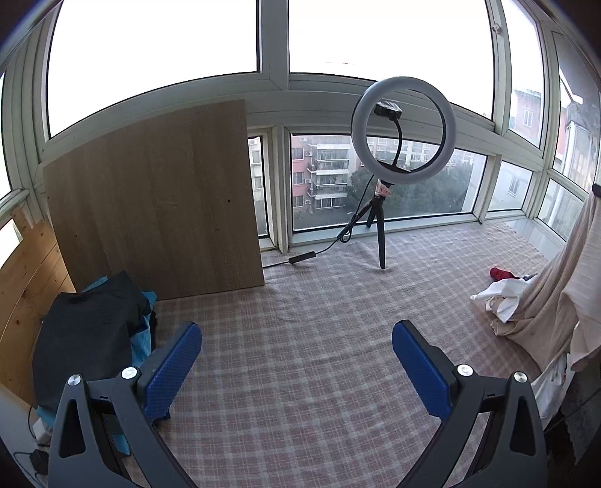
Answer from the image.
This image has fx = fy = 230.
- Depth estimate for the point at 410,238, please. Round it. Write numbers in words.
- sixty-nine centimetres
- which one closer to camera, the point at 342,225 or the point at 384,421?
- the point at 384,421
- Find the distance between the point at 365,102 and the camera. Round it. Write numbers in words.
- thirty-six centimetres
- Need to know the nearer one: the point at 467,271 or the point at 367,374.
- the point at 367,374
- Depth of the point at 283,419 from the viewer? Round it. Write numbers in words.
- twenty-nine centimetres
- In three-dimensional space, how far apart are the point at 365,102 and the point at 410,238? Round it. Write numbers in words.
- forty-eight centimetres
